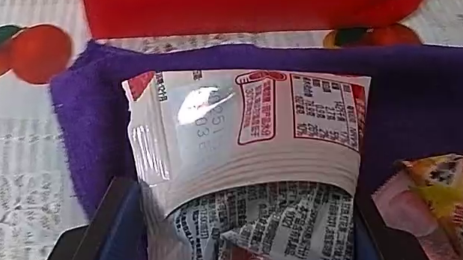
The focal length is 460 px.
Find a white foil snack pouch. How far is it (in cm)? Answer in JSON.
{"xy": [246, 161], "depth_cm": 10.4}
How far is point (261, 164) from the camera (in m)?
0.103
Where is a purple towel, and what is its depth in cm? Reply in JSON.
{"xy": [434, 100], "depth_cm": 26.8}
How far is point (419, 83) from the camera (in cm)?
26.4
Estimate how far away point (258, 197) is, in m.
0.103
